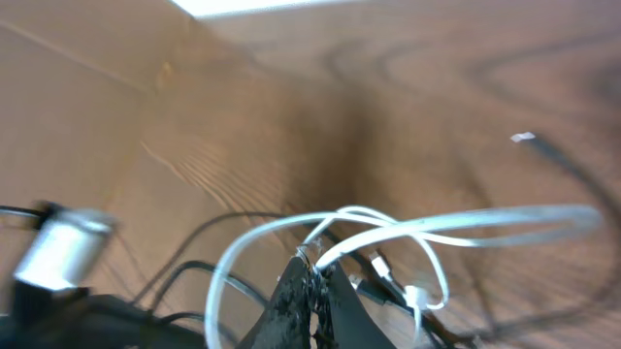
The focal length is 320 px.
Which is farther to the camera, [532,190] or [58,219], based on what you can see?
[532,190]

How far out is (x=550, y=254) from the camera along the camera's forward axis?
0.22 metres

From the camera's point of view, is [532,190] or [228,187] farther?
[228,187]

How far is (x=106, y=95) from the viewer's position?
0.72 metres

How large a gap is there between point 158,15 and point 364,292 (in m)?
0.77

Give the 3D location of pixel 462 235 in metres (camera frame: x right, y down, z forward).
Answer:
(0.130, 0.052, 0.263)

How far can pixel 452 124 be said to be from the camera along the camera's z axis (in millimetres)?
294

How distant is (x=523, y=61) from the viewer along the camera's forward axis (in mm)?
271

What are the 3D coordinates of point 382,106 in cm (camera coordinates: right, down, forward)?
(8.3, -7.4, 35.0)

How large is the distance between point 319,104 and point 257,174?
0.436 ft

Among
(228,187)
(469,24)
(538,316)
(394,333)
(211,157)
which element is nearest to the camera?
(538,316)

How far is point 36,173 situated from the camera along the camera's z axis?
26.39 inches

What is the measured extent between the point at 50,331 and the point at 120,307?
4.0 cm

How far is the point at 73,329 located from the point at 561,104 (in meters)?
0.37

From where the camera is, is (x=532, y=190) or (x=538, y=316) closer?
(x=538, y=316)

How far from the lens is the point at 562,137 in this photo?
0.782 feet

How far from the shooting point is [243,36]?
23.16 inches

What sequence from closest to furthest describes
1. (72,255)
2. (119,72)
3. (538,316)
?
(72,255)
(538,316)
(119,72)

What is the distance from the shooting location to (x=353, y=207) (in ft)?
1.10

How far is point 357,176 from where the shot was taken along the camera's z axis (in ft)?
1.13

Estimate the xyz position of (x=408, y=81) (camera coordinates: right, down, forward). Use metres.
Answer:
(0.109, -0.098, 0.337)

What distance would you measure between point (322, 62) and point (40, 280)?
1.226ft

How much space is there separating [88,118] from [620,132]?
2.858ft
